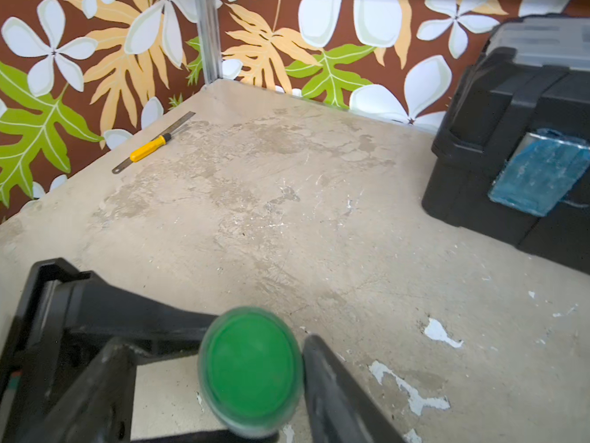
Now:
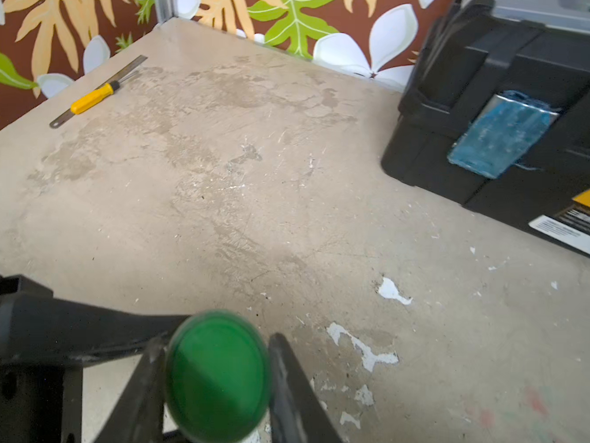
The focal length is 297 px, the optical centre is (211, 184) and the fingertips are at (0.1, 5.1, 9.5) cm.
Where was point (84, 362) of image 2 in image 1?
[136, 355]
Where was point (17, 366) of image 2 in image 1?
[82, 340]
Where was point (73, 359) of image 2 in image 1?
[127, 347]
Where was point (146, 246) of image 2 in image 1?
[191, 277]
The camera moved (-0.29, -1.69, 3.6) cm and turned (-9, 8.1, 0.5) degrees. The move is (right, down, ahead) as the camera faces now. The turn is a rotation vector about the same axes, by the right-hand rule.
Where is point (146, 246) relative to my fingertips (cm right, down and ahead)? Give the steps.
Match in image 1: (191, 277)
Lens distortion: small, but non-square pixels can throw off triangulation
Depth ≈ 34.2 cm
Right of the camera ≈ -7.5 cm
Down from the camera ≈ 6.6 cm
From the fingertips = (right, down, depth) - fingertips = (-7.5, 6.6, 34.2) - (0.1, 5.1, 9.5) = (-7.6, 1.5, 24.7) cm
Would closing now pinch that exact spot? no
